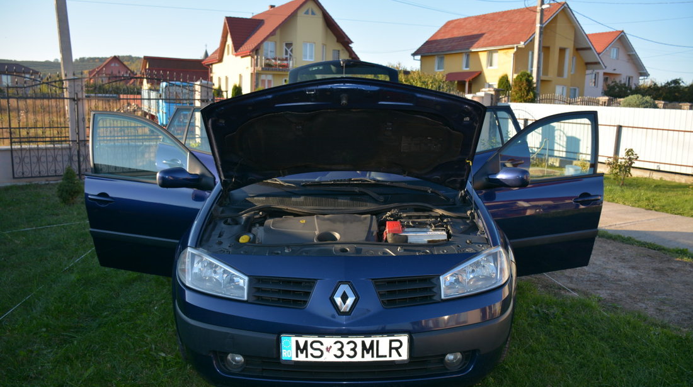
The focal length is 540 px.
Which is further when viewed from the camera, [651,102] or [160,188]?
[651,102]

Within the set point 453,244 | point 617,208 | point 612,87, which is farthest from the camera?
point 612,87

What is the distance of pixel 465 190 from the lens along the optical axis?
11.4 feet

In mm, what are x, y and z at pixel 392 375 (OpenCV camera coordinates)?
(216, 848, 2520)

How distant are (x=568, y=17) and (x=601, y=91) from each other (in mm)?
8081

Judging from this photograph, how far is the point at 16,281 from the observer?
4738 millimetres

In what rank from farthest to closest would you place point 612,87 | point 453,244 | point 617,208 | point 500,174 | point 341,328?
point 612,87 > point 617,208 > point 500,174 > point 453,244 > point 341,328

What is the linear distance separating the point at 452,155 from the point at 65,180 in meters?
7.28

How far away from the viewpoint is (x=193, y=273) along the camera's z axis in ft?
9.05

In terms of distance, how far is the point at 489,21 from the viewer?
3966 cm

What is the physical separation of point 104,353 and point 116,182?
49.8 inches

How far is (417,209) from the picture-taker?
3498 millimetres

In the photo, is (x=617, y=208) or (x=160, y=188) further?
(x=617, y=208)

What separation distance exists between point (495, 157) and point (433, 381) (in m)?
1.88

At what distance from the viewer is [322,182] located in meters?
3.57

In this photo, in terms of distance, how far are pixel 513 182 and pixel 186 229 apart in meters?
2.16

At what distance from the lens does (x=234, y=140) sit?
3301 millimetres

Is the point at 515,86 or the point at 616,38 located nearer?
the point at 515,86

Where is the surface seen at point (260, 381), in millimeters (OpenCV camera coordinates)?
(-401, 878, 2521)

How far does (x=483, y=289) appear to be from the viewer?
2680 mm

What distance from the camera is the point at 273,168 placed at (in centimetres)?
351

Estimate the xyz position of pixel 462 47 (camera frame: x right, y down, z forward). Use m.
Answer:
(8.24, -10.42, 38.59)

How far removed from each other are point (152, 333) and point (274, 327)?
163cm
